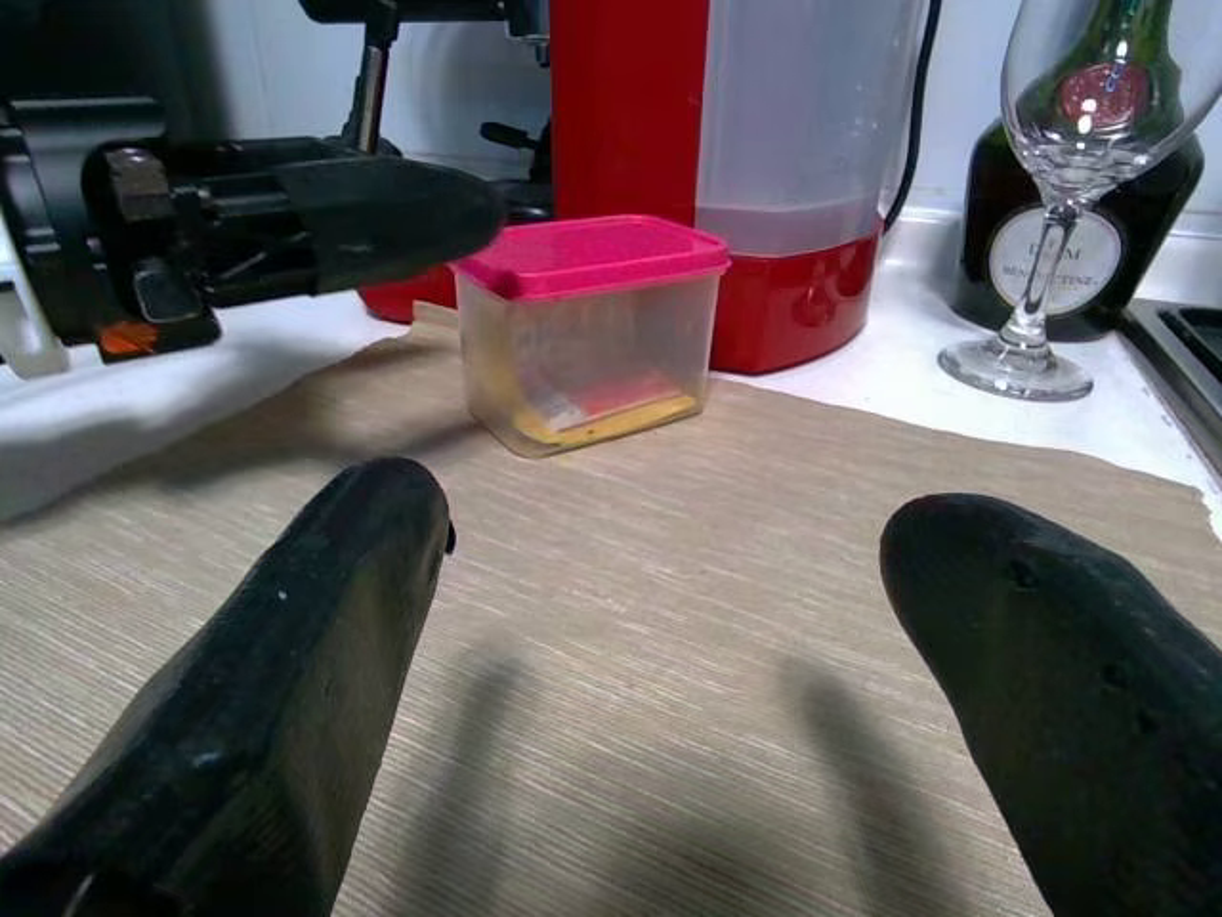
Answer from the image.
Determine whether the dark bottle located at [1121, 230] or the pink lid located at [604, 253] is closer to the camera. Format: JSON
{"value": "pink lid"}
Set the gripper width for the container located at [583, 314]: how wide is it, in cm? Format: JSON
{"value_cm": 9.0}
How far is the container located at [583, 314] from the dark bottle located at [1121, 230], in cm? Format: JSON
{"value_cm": 28.5}
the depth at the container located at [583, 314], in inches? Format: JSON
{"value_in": 9.8}
